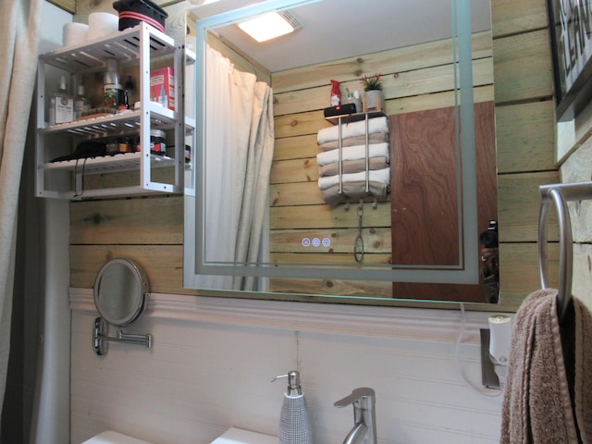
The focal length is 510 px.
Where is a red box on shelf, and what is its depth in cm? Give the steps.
Pixel: (163, 87)
Edges: (161, 69), (166, 107)
Size in pixels = √((166 − 161)² + (107 − 69)²) = 38 px
Real size ≈ 10.0 cm
Distance = focal length × real size ÷ size in pixels = 510 × 10.0 ÷ 38 = 134.2 cm
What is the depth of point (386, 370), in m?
1.120
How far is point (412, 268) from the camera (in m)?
1.075
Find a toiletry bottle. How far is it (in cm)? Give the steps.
Pixel: (112, 84)
Edges: (111, 58), (113, 107)
Size in pixels = √((113 − 111)² + (107 − 58)²) = 49 px
Real size ≈ 13.3 cm
Distance = focal length × real size ÷ size in pixels = 510 × 13.3 ÷ 49 = 138.4 cm
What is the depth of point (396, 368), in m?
1.112
